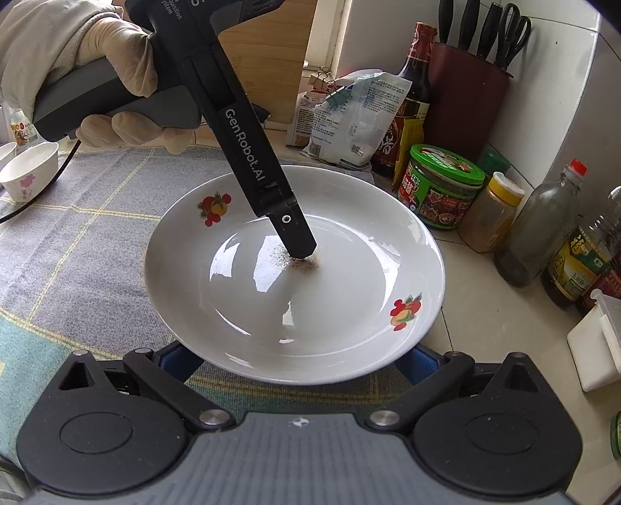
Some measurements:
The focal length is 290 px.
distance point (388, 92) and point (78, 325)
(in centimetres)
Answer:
Estimated: 43.2 cm.
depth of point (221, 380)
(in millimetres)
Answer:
That's 178 mm.
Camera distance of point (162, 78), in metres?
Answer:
It's roughly 0.124 m from the lens.
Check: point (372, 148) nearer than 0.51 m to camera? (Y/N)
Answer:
Y.
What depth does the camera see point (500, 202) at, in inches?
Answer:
It's roughly 11.0 in from the lens.
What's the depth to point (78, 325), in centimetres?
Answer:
Its depth is about 17.9 cm.
